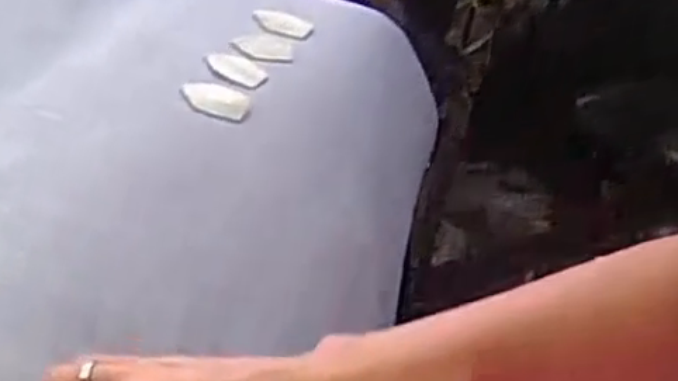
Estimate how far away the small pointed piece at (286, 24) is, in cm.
80.2
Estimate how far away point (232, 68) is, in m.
0.717
